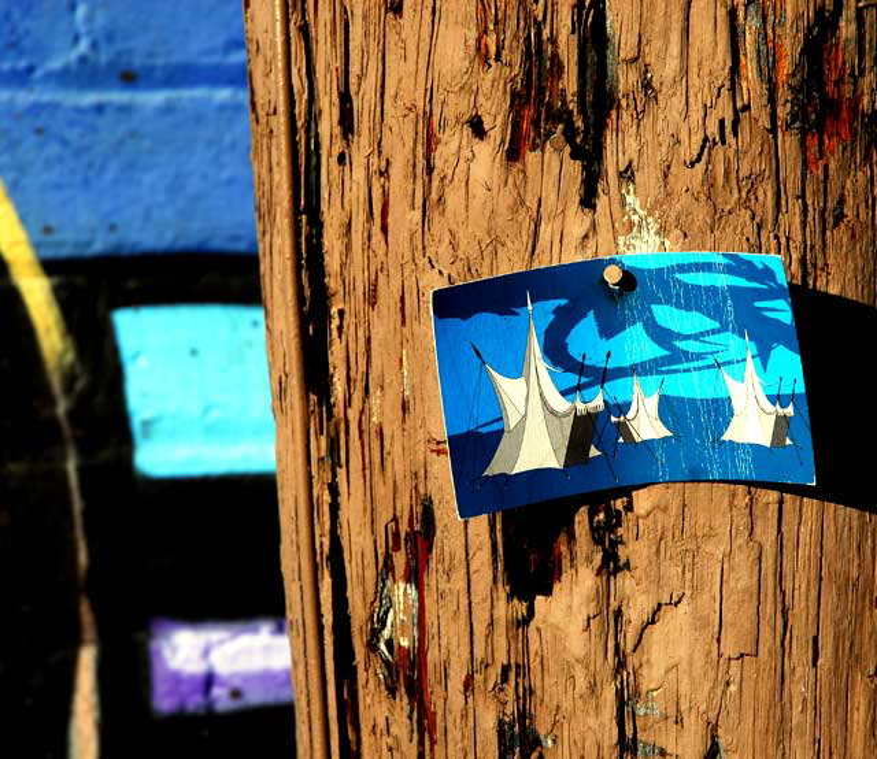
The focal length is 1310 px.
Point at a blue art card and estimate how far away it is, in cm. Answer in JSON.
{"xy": [620, 377], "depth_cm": 31.0}
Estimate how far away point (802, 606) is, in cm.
31.8
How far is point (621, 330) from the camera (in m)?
0.310
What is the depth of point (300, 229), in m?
0.324
